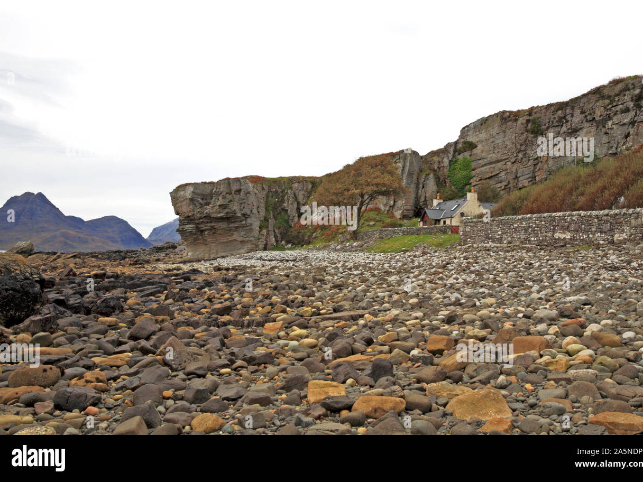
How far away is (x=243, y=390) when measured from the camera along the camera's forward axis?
5533 millimetres

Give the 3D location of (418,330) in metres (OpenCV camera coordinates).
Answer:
(2.01, 1.85, 8.21)

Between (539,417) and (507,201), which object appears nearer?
(539,417)

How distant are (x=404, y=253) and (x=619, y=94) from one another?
3850 centimetres

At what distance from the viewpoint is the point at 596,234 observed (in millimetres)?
19468

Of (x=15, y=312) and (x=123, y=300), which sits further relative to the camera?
(x=123, y=300)

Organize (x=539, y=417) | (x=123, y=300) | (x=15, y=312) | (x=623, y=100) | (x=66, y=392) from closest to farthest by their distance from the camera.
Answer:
(x=539, y=417), (x=66, y=392), (x=15, y=312), (x=123, y=300), (x=623, y=100)

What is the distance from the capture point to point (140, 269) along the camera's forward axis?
36594 millimetres

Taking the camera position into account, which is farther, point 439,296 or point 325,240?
point 325,240

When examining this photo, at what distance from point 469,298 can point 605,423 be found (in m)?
6.67

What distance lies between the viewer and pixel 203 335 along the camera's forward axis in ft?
29.1

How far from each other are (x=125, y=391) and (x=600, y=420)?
5.89 metres

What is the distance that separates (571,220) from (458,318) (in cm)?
1636

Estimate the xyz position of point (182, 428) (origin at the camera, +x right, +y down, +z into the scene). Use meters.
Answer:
(-1.55, 2.11, 4.49)

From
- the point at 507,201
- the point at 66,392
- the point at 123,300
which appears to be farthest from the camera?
the point at 507,201

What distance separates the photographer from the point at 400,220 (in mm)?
62218

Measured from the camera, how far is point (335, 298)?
12.9 meters

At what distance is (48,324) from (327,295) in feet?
25.3

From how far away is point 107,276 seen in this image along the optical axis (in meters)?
23.8

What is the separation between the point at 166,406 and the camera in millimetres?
5143

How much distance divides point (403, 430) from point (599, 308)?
6539 mm

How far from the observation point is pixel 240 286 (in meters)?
17.6

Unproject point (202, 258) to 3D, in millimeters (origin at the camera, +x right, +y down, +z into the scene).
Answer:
(-19021, 2847, 64272)
